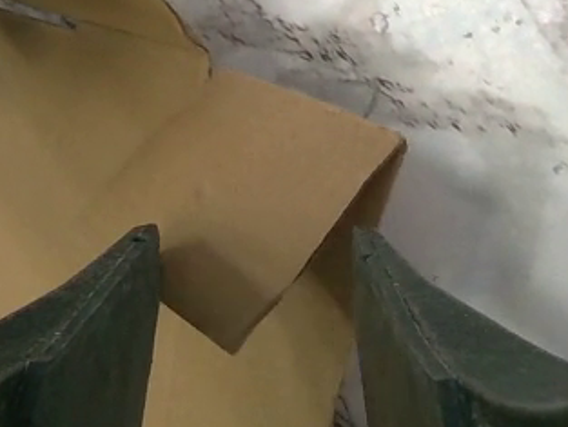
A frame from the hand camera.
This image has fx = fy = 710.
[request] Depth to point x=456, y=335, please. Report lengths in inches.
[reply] About 3 inches.
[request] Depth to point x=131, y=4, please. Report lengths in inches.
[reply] About 7 inches.
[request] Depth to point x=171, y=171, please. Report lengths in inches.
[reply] About 7 inches.
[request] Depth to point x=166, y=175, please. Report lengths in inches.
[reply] About 7 inches.
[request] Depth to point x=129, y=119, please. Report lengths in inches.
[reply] About 8 inches.
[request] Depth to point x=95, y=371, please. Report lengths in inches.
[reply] About 4 inches.
